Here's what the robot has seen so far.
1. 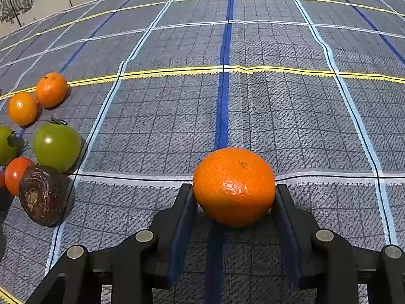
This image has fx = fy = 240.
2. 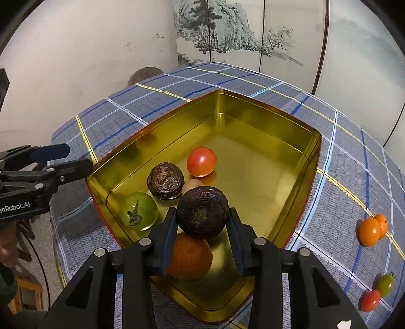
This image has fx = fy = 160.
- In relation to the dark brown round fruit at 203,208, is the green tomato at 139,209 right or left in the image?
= left
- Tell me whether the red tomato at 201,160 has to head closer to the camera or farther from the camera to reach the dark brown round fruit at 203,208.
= closer
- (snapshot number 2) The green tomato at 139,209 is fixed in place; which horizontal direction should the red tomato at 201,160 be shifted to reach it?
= left
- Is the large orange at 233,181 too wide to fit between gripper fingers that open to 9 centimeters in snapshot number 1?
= no
